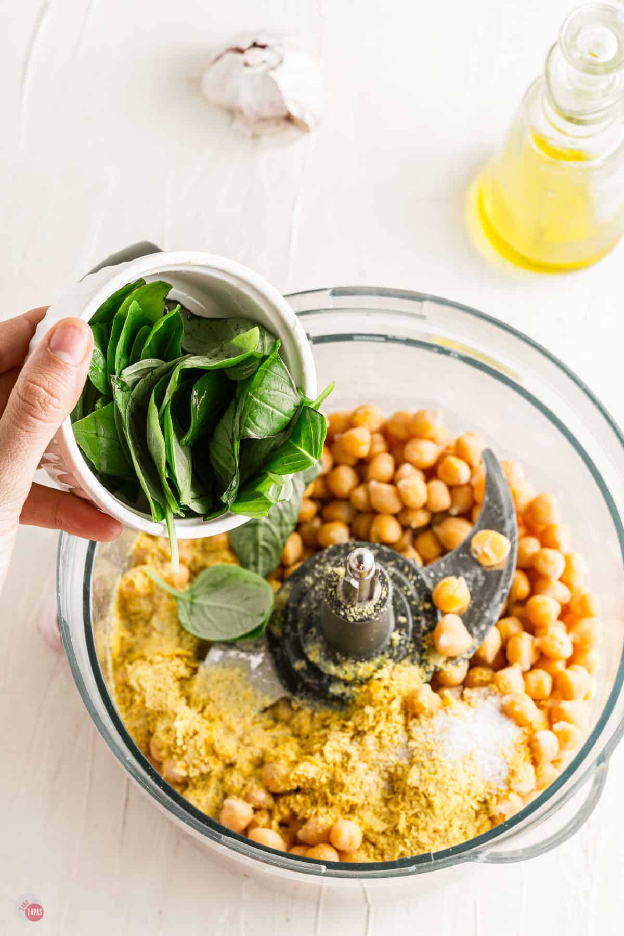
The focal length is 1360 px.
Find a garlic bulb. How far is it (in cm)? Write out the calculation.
Position in the image: (265, 83)
Edge pixels: (209, 65), (322, 102)
Span in the image = sqrt((322 - 209)^2 + (102 - 65)^2) = 119 px
Real span: about 5.5 cm
Depth = focal length * real span / span in the image = 1360 * 5.5 / 119 = 62.9 cm
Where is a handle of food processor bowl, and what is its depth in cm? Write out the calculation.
Position in the image: (558, 835)
Edge pixels: (480, 863), (607, 772)
Span in the image = sqrt((607 - 480)^2 + (863 - 772)^2) = 156 px
Real span: about 5.7 cm
Depth = focal length * real span / span in the image = 1360 * 5.7 / 156 = 49.7 cm
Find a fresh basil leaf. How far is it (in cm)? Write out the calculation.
Position in the image: (159, 443)
Edge pixels: (161, 377), (169, 509)
Span in the image = sqrt((169 - 161)^2 + (509 - 377)^2) = 132 px
Real span: about 4.2 cm
Depth = focal length * real span / span in the image = 1360 * 4.2 / 132 = 43.3 cm
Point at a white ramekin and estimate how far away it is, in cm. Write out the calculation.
Position in the image: (201, 298)
Edge pixels: (89, 500), (232, 261)
Span in the image = sqrt((232 - 89)^2 + (500 - 261)^2) = 279 px
Real span: about 9.3 cm
Depth = focal length * real span / span in the image = 1360 * 9.3 / 279 = 45.3 cm
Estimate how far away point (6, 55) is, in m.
0.660
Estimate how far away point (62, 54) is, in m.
0.662
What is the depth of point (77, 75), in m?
0.660
